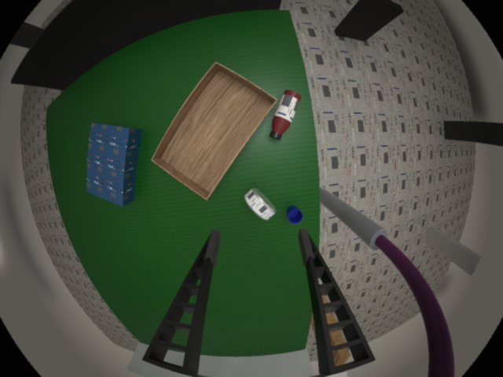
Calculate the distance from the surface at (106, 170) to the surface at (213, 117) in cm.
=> 35.4 cm
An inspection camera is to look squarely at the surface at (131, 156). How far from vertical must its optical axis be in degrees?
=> 90°
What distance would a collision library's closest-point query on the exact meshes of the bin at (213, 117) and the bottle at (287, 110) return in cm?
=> 0.8 cm
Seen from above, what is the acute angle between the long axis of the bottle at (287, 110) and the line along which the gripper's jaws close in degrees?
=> 66°
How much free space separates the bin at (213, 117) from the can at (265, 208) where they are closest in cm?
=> 7.1 cm
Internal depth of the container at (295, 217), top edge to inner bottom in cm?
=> 3.7 cm
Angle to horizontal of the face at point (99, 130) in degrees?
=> 0°
